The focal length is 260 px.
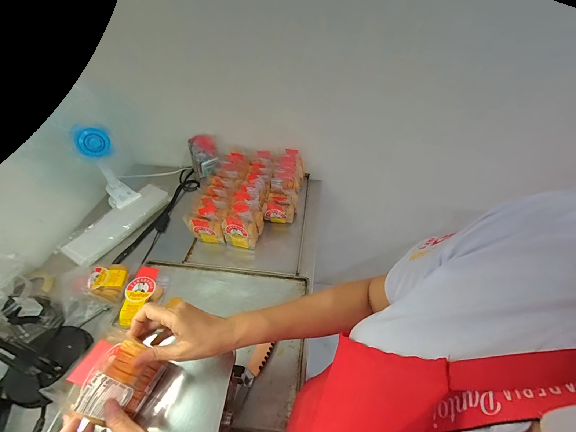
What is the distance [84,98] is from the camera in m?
0.868

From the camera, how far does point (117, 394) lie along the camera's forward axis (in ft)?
1.009

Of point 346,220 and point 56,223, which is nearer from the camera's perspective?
point 56,223

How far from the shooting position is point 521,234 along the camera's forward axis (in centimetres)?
18.8

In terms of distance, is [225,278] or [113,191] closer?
[225,278]

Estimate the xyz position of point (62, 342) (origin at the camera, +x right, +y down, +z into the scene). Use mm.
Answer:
(-474, 267, 548)

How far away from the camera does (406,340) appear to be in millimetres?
226

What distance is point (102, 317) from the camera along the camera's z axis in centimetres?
62.2

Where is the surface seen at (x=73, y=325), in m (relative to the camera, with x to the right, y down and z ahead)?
(-0.486, 0.248, 0.591)

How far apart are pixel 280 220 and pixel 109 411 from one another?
56.1 cm

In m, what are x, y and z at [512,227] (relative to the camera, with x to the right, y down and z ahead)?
(0.170, 0.009, 0.197)

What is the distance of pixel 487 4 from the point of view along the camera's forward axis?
0.178 m

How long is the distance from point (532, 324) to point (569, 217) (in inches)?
2.99

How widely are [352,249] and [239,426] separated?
0.893 metres

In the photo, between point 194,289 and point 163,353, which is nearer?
point 163,353

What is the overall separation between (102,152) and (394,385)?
0.810 meters

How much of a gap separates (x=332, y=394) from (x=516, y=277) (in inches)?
7.76

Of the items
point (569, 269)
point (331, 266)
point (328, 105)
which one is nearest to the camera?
point (569, 269)

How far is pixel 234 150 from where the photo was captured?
34.62 inches

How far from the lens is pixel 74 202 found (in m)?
0.809

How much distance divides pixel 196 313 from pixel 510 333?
331 millimetres

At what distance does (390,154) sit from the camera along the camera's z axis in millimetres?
696

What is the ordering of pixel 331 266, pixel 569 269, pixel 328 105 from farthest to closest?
pixel 331 266 > pixel 328 105 > pixel 569 269
